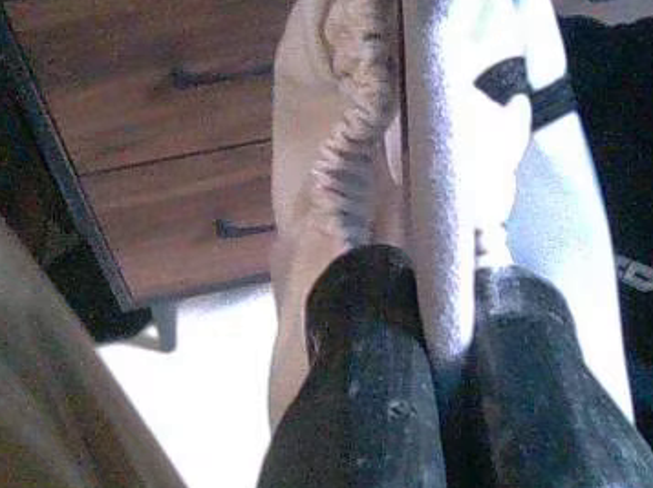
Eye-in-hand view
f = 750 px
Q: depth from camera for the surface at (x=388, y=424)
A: ~6.3cm
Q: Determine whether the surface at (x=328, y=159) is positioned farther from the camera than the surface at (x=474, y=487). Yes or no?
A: yes
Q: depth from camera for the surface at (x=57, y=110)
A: ~77.3cm
